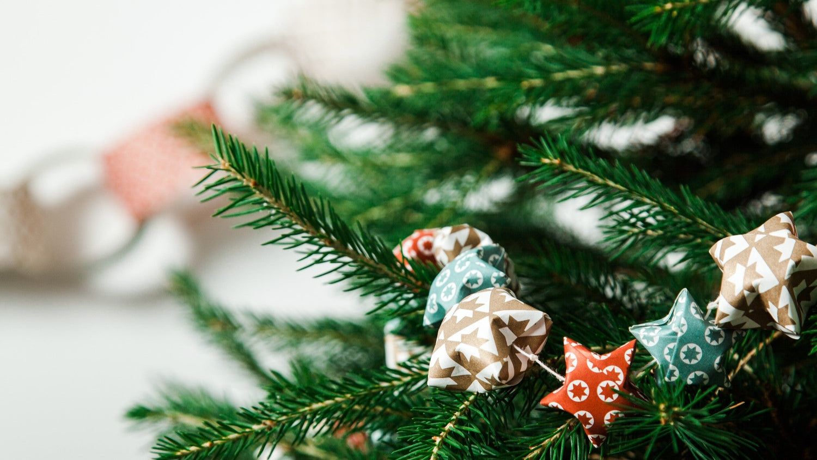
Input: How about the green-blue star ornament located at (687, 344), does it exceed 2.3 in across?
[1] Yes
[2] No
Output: [2]
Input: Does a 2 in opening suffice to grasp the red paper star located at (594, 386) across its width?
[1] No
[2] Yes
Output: [2]
